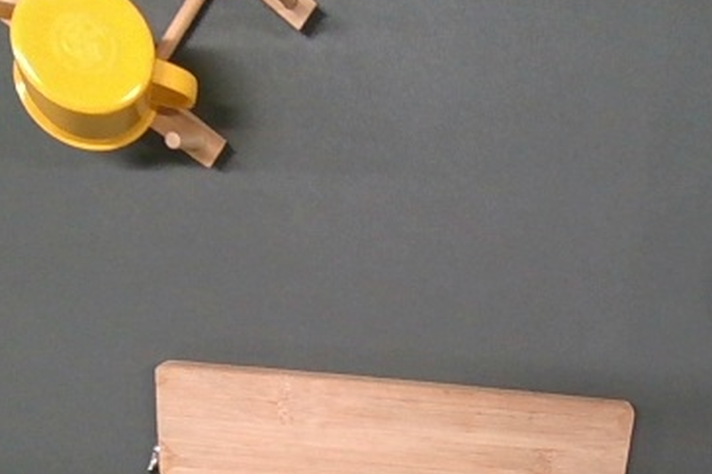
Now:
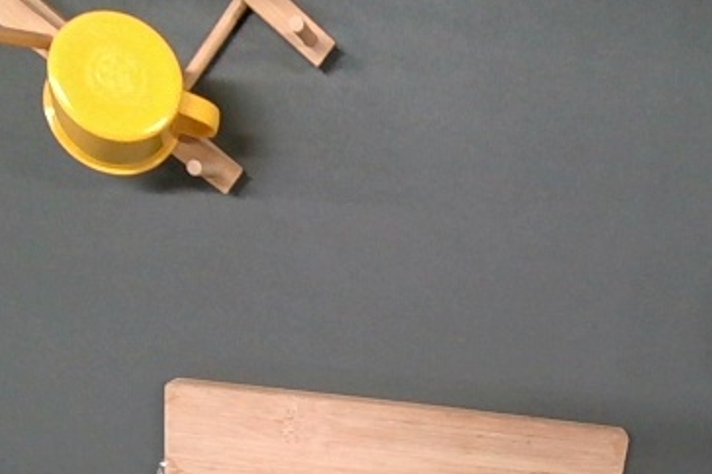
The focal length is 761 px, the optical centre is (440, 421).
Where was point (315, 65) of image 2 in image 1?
[297, 29]
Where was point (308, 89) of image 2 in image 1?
[290, 54]
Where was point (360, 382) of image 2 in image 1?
[355, 361]
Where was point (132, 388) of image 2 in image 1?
[122, 372]
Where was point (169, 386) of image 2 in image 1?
[160, 369]
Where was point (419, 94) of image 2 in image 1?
[407, 57]
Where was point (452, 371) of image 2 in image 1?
[450, 346]
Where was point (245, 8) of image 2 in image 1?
out of view
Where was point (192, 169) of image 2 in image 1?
[170, 142]
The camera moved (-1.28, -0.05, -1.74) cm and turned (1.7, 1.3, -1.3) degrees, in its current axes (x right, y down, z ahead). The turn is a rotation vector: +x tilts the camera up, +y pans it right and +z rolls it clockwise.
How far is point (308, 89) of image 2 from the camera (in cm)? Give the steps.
Match in image 1: (290, 54)
Lens distortion: small
With the camera's turn undone = (290, 54) rotated by (-1.7, -1.3, 1.3) degrees = (282, 76)
Shift in x = 282 - 308 = -26 px
Pixels from centre = 282 - 440 = -158 px
Depth = (focal length * move right - pixels from centre * move ahead) / shift = (761 * (-1.28) - (-158) * (-1.74)) / (-26) = (-974.08 - 274.92) / (-26) = -1249 / (-26) = 48.0 cm
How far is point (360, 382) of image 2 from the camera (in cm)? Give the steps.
Match in image 1: (355, 361)
Lens distortion: small
With the camera's turn undone = (355, 361) rotated by (-1.7, -1.3, 1.3) degrees = (339, 381)
Shift in x = 339 - 360 = -21 px
Pixels from centre = 339 - 440 = -101 px
Depth = (focal length * move right - pixels from centre * move ahead) / shift = (761 * (-1.28) - (-101) * (-1.74)) / (-21) = (-974.08 - 175.74) / (-21) = -1149.82 / (-21) = 54.8 cm
